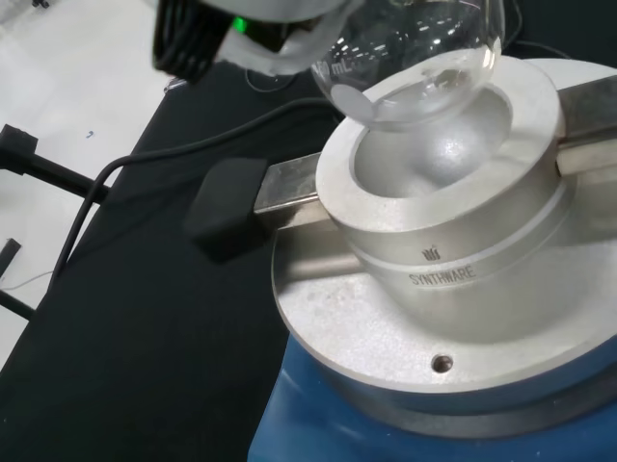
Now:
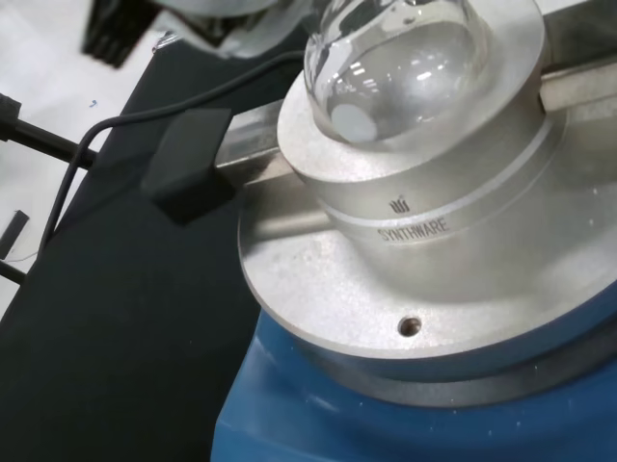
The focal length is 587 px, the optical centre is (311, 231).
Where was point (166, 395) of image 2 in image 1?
[183, 426]
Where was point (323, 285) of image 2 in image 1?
[357, 323]
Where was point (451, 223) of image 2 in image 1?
[477, 271]
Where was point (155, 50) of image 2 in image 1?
[167, 90]
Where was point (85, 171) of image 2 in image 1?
[97, 206]
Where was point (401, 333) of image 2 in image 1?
[434, 369]
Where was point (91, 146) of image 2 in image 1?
[105, 183]
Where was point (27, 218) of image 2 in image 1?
[19, 246]
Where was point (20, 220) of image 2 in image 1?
[12, 248]
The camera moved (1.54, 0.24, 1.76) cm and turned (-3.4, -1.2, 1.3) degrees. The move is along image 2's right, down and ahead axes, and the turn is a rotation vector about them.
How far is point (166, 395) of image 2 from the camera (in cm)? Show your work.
Match in image 1: (183, 426)
Lens distortion: small
Without the rotation = (183, 426) rotated by (3.4, 1.2, -1.3) degrees = (202, 390)
Parallax in x = 202 - 166 = 36 px
Pixels from centre = 202 - 311 = -109 px
Depth = (focal length * move right - pixels from centre * move ahead) / parallax = (587 * 1.54 - (-109) * 1.76) / 36 = (903.98 - (-191.84)) / 36 = 1095.82 / 36 = 30.4 cm
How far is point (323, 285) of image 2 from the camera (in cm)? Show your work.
Match in image 1: (357, 323)
Lens distortion: small
Without the rotation = (357, 323) rotated by (3.4, 1.2, -1.3) degrees = (371, 287)
Parallax in x = 371 - 323 = 48 px
Pixels from centre = 371 - 311 = 60 px
Depth = (focal length * move right - pixels from centre * move ahead) / parallax = (587 * 1.54 - 60 * 1.76) / 48 = (903.98 - 105.6) / 48 = 798.38 / 48 = 16.6 cm
